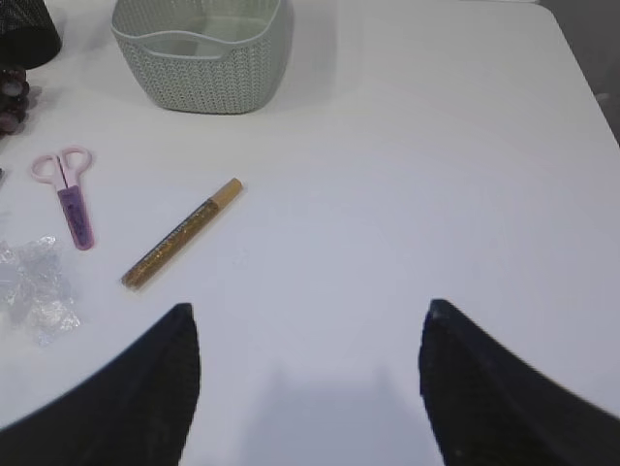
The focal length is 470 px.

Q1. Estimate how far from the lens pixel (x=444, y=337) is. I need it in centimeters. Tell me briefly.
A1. Looks like 10.1 centimeters.

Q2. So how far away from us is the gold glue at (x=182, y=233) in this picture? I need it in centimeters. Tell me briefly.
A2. Its depth is about 39.0 centimeters.

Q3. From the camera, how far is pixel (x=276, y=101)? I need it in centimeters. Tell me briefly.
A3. The camera is 50.8 centimeters from pixel (x=276, y=101).

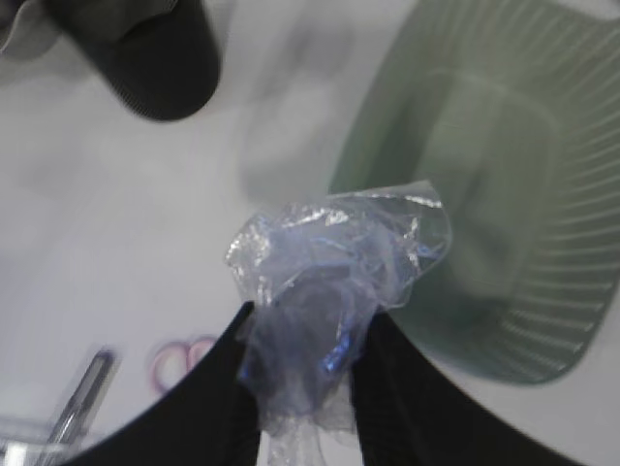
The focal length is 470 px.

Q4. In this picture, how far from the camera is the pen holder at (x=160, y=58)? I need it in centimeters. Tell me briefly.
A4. Around 28.9 centimeters.

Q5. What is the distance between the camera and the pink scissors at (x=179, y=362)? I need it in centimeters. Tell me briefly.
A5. 31.5 centimeters.

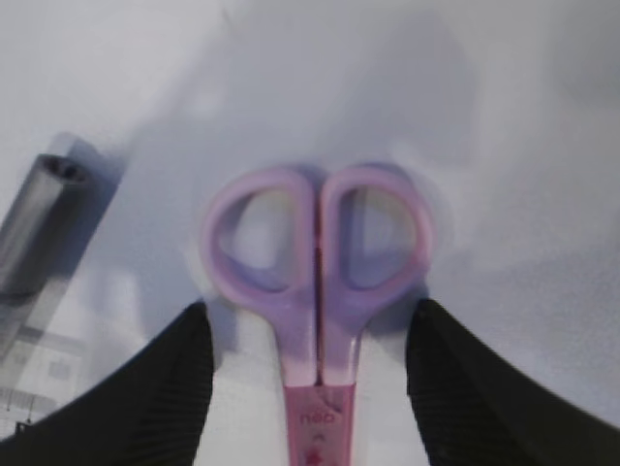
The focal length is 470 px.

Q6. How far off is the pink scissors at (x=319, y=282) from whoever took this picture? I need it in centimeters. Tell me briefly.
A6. I'd say 11.4 centimeters.

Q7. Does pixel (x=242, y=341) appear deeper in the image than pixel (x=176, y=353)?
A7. Yes.

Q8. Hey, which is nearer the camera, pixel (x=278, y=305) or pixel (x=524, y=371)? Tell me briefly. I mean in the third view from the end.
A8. Pixel (x=524, y=371) is nearer the lens.

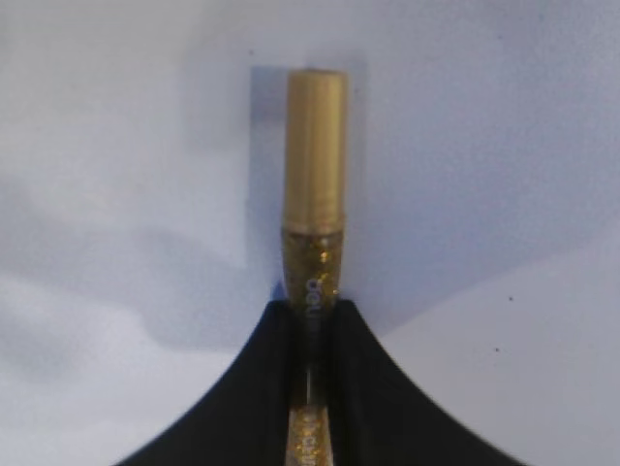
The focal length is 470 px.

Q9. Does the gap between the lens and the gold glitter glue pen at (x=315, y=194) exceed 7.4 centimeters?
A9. Yes.

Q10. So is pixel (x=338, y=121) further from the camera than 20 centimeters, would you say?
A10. No.

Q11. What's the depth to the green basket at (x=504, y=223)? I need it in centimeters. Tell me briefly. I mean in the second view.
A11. The camera is 32.6 centimeters from the green basket at (x=504, y=223).

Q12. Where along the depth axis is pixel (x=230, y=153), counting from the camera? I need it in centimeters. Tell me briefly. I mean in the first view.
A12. Estimated at 46.1 centimeters.

